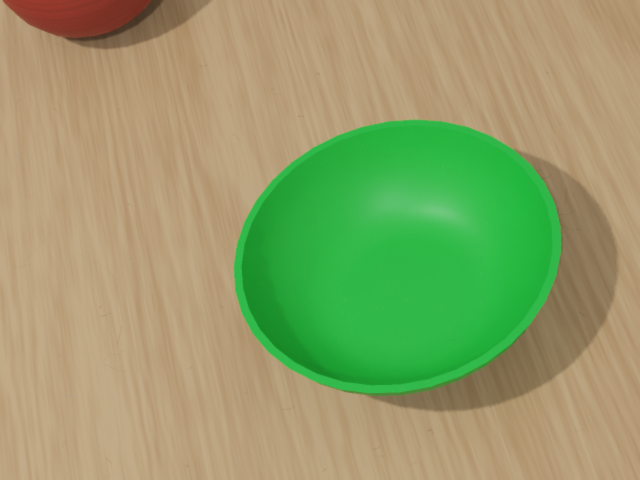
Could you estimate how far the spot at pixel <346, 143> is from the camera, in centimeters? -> The camera is 55.0 centimetres from the spot at pixel <346, 143>.
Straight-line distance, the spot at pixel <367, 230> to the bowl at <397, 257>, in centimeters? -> ~1.8 centimetres
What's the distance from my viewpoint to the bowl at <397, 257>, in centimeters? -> Depth: 54.8 centimetres.
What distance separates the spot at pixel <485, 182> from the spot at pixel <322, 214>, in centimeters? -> I get 6.4 centimetres.
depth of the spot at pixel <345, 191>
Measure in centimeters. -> The spot at pixel <345, 191> sits about 55.7 centimetres away.
